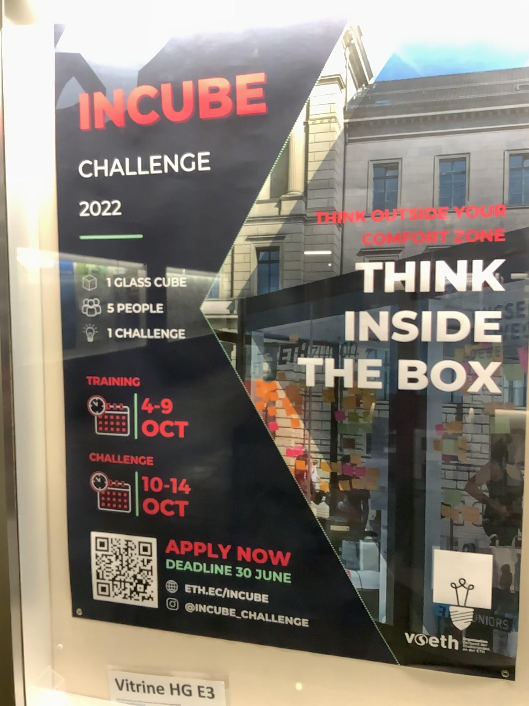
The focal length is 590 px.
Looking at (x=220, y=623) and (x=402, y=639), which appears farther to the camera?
(x=220, y=623)

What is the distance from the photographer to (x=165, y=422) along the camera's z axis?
1.12 metres

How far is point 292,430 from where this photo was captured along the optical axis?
1.05m

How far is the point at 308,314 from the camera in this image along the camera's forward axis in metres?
1.03

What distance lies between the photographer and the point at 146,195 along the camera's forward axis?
109cm

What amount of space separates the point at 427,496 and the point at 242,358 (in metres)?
0.40

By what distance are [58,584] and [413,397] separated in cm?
81

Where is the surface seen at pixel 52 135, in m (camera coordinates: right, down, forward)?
(-0.41, -0.40, 1.14)

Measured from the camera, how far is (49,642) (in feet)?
4.01

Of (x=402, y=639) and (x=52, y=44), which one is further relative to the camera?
(x=52, y=44)

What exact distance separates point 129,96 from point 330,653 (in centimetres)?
108

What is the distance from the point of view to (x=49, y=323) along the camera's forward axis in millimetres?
1174

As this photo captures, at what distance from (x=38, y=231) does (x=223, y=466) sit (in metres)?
0.58

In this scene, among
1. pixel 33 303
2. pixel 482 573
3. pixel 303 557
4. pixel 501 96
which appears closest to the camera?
pixel 501 96

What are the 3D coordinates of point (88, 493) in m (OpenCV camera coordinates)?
(-0.35, 0.29, 1.17)

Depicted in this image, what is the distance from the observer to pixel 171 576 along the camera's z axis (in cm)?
114

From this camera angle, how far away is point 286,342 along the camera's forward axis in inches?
41.1

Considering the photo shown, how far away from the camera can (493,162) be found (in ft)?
3.08

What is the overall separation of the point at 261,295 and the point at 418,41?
1.57ft

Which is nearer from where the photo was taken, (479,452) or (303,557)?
(479,452)

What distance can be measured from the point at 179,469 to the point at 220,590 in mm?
241

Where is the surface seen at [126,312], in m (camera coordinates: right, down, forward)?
(-0.26, -0.06, 1.12)

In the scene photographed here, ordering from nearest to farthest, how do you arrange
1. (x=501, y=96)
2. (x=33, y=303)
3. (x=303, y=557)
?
(x=501, y=96), (x=303, y=557), (x=33, y=303)
